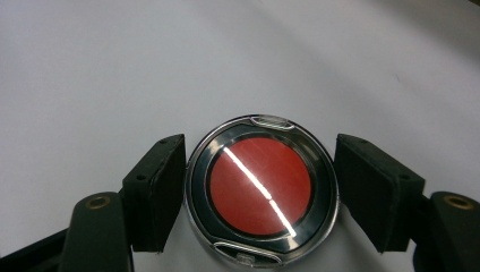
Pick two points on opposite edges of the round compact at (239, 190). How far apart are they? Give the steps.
Real size ≈ 5.1 cm
Endpoints: (186, 190), (336, 190)
Size in the image = 336 − 186 = 150 px
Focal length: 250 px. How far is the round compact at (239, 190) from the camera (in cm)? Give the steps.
Distance = focal length × real size / size in the image = 250 × 5.1 / 150 = 8.5 cm
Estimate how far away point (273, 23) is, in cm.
14.7
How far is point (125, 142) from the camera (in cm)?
11.1
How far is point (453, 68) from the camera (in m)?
0.128
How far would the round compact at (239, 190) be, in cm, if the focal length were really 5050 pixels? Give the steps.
Distance = focal length × real size / size in the image = 5050 × 5.1 / 150 = 171.7 cm
